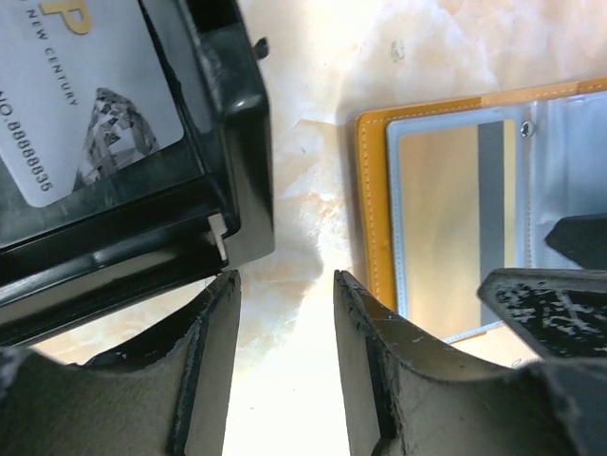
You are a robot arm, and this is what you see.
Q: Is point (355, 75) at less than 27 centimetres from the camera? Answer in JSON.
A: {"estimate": true}
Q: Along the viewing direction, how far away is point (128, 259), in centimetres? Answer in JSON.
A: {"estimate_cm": 9.9}
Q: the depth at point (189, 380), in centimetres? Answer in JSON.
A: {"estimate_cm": 7.6}
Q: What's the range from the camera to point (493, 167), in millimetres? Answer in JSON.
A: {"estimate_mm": 167}
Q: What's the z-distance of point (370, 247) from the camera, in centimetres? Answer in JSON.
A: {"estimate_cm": 16.0}
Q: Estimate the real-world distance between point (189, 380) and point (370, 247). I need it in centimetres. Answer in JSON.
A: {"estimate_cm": 9.8}
